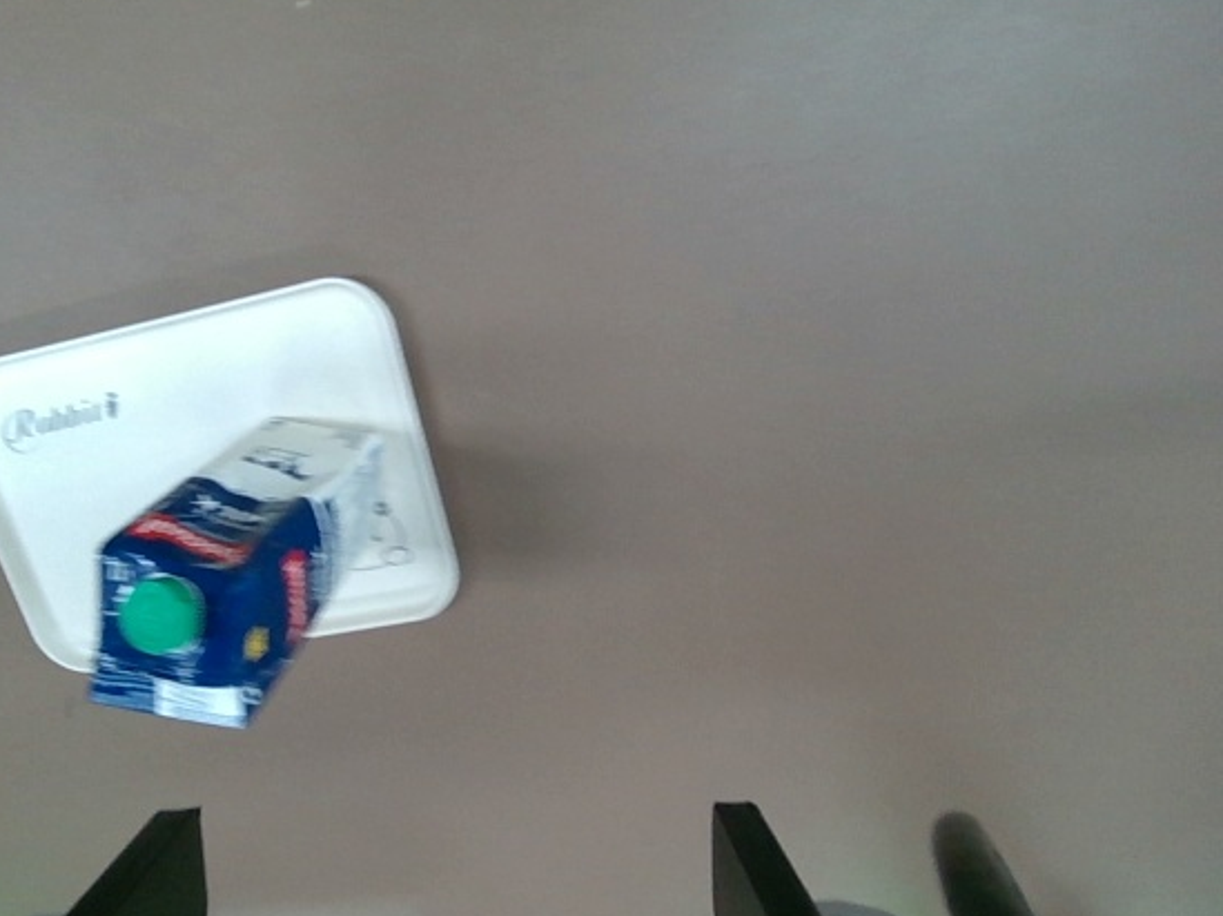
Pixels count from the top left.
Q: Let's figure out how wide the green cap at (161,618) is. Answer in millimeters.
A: Close to 36 mm.
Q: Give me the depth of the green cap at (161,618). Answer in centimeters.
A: 34.6 cm or so.
